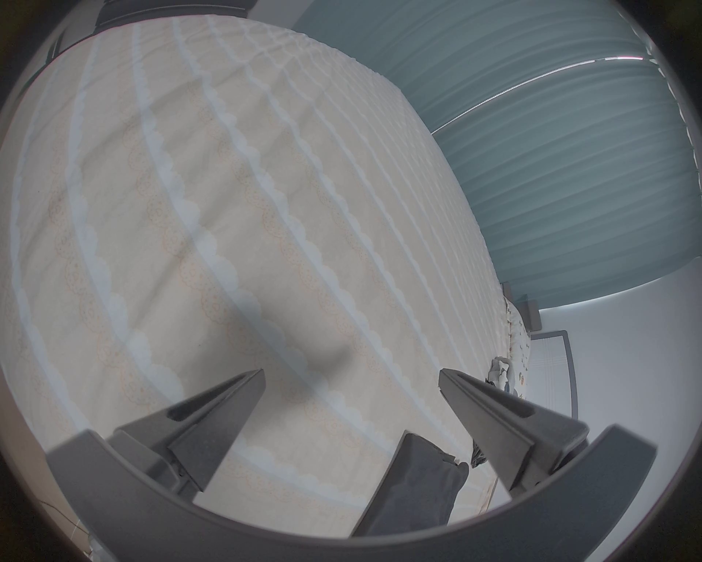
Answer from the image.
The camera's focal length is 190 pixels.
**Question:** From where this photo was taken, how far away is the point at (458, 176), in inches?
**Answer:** 44.5 inches

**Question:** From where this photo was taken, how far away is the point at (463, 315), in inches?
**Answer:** 16.6 inches

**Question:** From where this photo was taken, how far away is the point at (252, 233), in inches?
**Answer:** 5.6 inches

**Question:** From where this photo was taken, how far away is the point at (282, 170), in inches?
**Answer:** 6.7 inches

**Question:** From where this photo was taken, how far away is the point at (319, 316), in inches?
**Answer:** 6.6 inches

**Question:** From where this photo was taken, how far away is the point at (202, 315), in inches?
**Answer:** 4.2 inches

